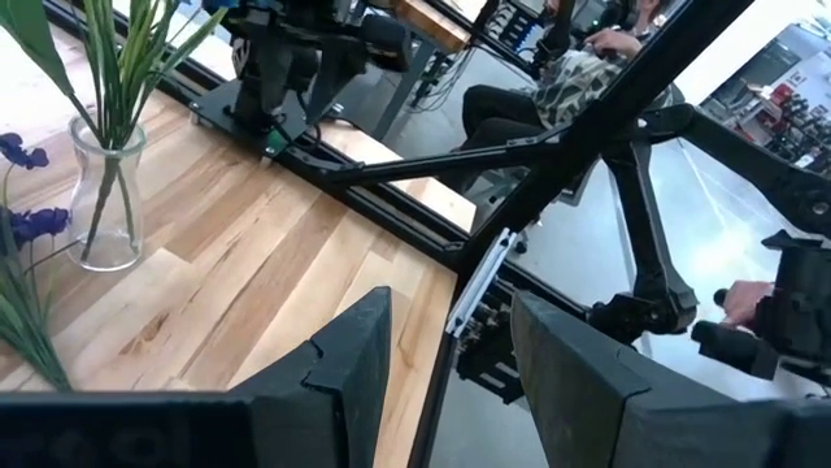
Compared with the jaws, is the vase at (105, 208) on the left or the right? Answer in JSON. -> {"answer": "left"}
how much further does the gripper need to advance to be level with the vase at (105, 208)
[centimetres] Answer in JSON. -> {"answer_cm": 23.0}
